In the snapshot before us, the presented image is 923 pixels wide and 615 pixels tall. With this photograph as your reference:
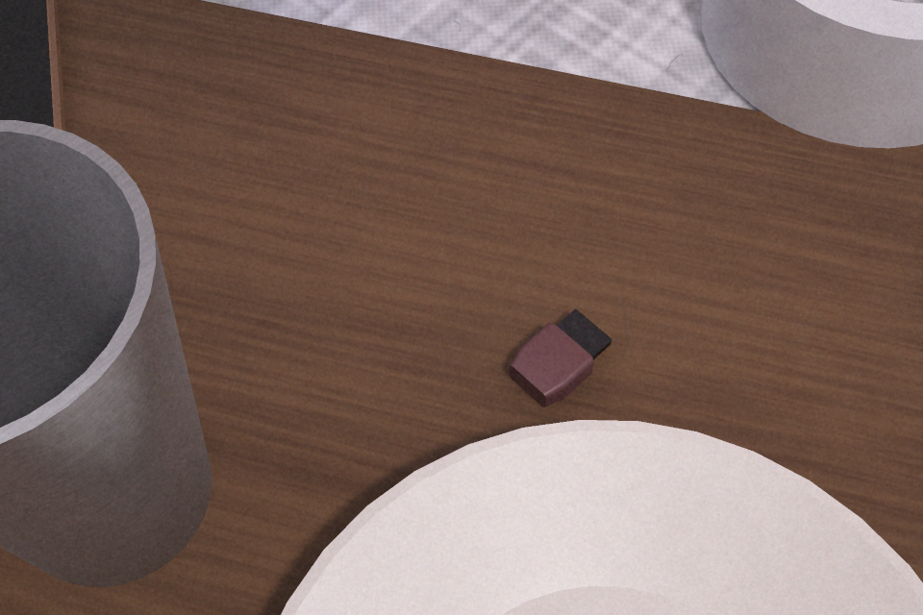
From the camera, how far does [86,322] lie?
0.281m

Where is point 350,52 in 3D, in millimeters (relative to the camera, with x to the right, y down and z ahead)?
(-37, -86, 383)

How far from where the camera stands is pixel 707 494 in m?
0.283

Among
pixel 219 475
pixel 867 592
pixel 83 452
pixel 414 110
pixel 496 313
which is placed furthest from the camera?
pixel 414 110

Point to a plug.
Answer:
[558, 358]

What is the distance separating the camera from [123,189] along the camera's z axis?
0.723ft

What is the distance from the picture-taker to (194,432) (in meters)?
0.270

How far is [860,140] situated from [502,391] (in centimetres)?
14.3

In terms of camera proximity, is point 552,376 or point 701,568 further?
point 552,376

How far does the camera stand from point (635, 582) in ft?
0.936

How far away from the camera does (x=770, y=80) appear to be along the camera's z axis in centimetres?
35.6

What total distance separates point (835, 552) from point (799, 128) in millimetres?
147

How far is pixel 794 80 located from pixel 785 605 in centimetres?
16.1

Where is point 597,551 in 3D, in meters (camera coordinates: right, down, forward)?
(0.034, 0.061, 0.286)

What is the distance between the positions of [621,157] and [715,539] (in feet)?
0.429

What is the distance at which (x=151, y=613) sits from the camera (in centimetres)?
28.7

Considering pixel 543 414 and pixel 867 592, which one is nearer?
pixel 867 592

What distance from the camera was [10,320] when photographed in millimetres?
273
